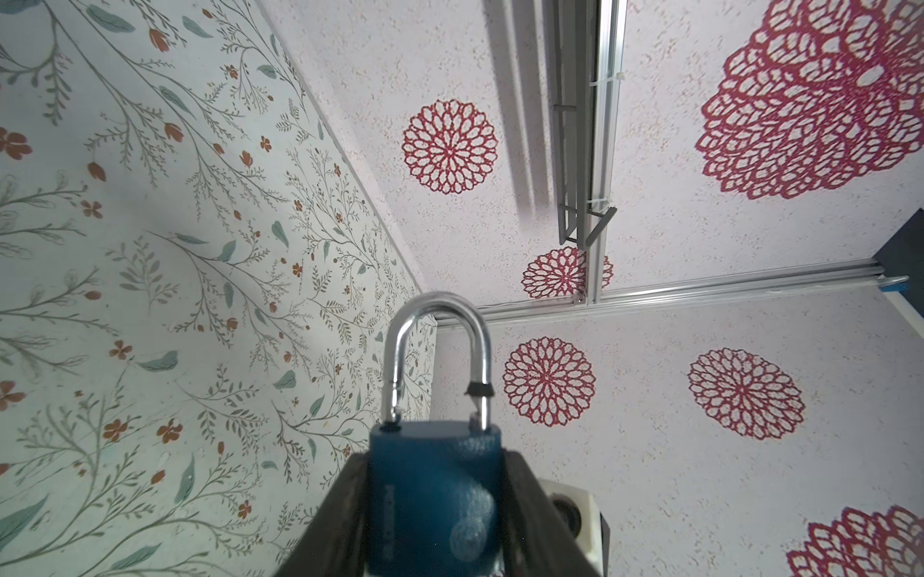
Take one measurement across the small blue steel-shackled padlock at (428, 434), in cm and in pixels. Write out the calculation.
Real span ≈ 3.7 cm
Edge pixels: (370, 434), (500, 435)
Apparent span = √((500 - 370)² + (435 - 434)²) = 130 px
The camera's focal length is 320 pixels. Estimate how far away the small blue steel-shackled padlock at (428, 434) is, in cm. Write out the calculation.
Distance = focal length · real span / apparent span = 320 · 3.7 / 130 = 9.1 cm
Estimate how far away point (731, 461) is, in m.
0.569
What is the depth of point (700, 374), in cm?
65.6
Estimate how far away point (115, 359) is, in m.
0.224
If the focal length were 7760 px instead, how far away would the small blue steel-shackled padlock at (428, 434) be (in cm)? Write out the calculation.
Distance = focal length · real span / apparent span = 7760 · 3.7 / 130 = 220.9 cm
